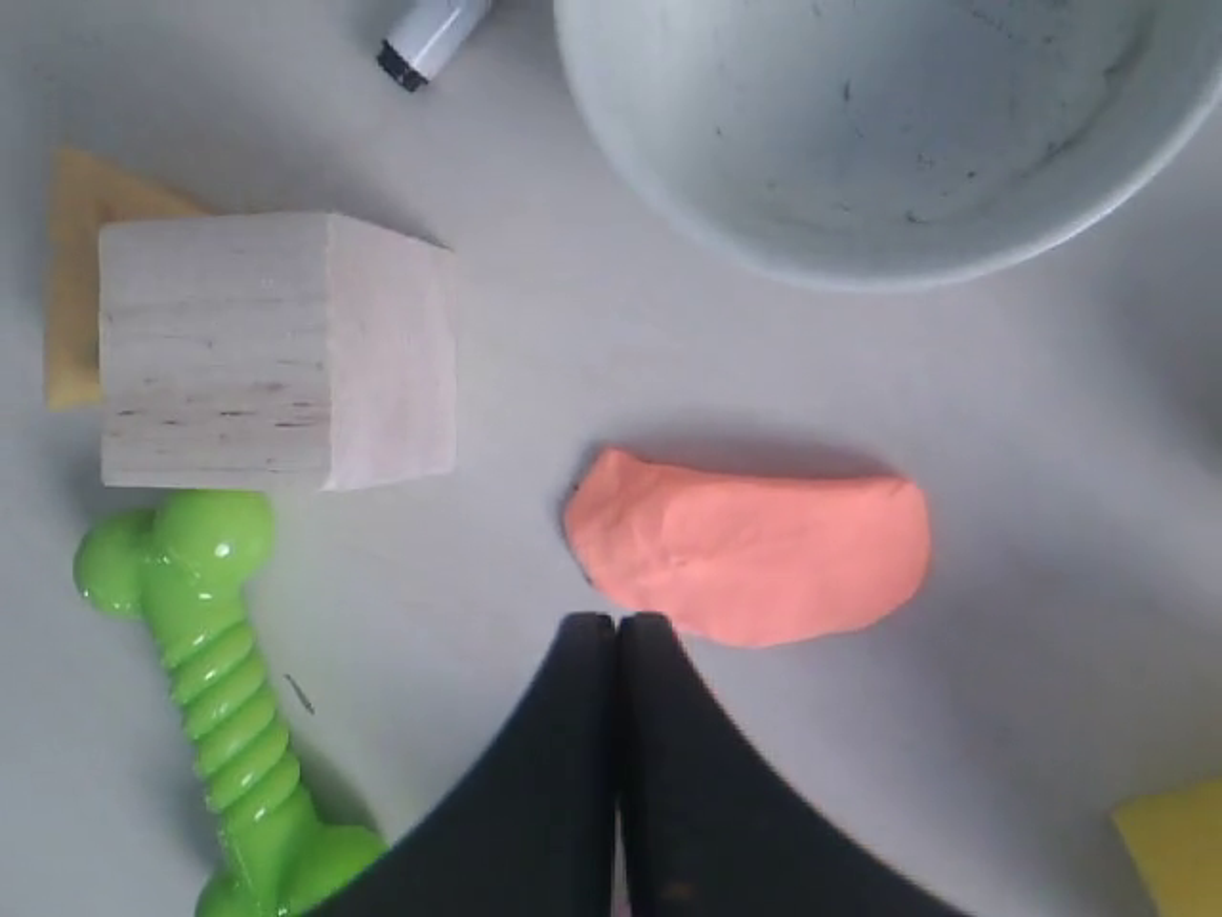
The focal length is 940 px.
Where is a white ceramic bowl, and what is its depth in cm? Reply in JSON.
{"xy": [841, 230], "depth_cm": 20.9}
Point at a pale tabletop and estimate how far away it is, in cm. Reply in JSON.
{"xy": [514, 352], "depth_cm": 25.6}
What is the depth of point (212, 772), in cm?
25.9
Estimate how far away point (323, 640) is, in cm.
27.6
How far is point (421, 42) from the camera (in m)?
0.248
